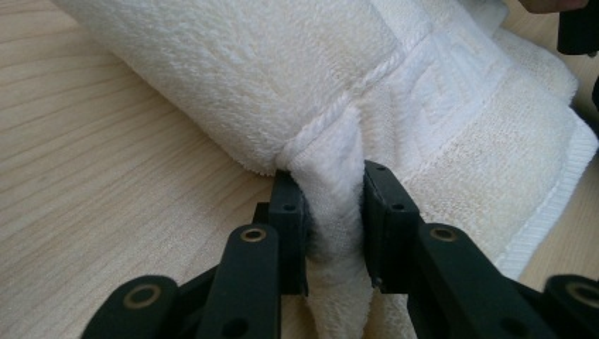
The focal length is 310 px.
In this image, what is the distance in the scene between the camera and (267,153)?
9.0cm

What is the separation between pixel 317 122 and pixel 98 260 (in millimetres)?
80

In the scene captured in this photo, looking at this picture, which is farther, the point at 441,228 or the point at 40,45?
the point at 40,45

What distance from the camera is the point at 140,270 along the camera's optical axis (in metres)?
0.096

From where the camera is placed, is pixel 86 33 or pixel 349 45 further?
pixel 86 33

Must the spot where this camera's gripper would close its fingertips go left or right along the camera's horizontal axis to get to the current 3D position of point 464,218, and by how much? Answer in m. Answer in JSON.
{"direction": "right", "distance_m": 0.050}

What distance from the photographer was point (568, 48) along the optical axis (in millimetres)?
194

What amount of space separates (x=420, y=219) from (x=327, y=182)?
2.6 centimetres

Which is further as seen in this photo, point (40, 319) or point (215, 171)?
point (215, 171)

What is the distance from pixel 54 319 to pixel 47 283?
11 millimetres

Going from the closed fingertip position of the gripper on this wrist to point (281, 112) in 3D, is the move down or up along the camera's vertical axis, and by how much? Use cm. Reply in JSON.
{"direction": "up", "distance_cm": 2.3}

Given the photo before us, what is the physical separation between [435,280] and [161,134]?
10.6 centimetres

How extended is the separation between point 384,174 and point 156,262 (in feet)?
0.255

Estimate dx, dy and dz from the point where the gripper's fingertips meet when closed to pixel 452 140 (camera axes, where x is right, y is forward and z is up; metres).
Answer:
(0.049, 0.005, 0.018)

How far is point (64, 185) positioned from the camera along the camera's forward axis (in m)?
0.101

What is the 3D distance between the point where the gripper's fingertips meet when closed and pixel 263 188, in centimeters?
2.5

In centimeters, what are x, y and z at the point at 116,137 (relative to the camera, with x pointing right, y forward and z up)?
(-6.7, 11.3, 1.2)

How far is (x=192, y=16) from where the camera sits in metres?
0.073

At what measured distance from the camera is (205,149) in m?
0.122

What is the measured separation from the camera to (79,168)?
0.343 ft

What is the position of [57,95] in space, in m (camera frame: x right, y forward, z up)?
(-0.090, 0.113, 0.027)

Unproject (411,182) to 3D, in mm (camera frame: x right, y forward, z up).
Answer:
(43, 114, -5)

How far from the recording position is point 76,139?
0.108 m

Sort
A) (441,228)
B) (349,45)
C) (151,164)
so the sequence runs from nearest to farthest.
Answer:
(441,228) → (349,45) → (151,164)

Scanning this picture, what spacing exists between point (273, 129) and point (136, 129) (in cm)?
6.2

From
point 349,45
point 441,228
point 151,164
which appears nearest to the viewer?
point 441,228

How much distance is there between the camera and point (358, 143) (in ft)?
0.312
